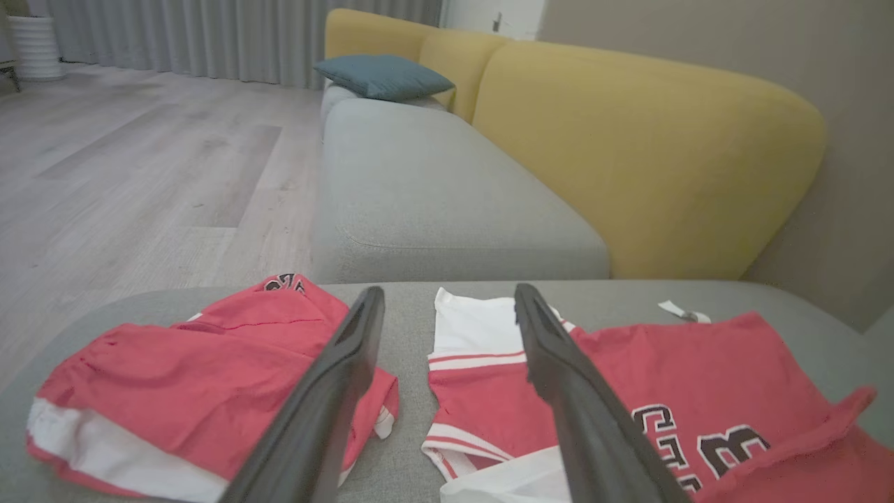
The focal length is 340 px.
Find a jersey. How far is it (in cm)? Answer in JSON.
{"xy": [628, 377], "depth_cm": 32.0}
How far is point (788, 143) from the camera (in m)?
0.557
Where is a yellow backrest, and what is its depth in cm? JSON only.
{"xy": [628, 139], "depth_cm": 71.4}
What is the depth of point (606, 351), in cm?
34.4
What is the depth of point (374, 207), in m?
0.597
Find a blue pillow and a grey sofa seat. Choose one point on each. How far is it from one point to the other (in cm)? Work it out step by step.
Blue pillow: at (380, 75), depth: about 143.8 cm
Grey sofa seat: at (433, 181), depth: about 70.6 cm
Offset across the image: about 68.7 cm
Depth offset = 143.8 - 70.6 = 73.2 cm
Total distance = sqrt(offset across the image^2 + depth offset^2) = sqrt(68.7^2 + 73.2^2) = 100.4 cm
